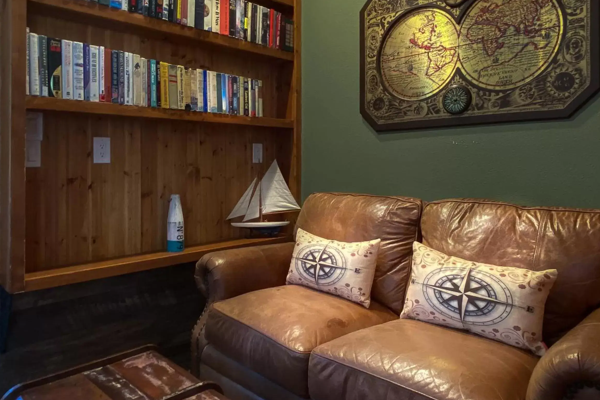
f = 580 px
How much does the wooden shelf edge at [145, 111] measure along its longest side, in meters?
0.98 m.
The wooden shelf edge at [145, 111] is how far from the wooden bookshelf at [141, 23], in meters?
0.32 m.
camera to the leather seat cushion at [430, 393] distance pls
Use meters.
1.38 m.
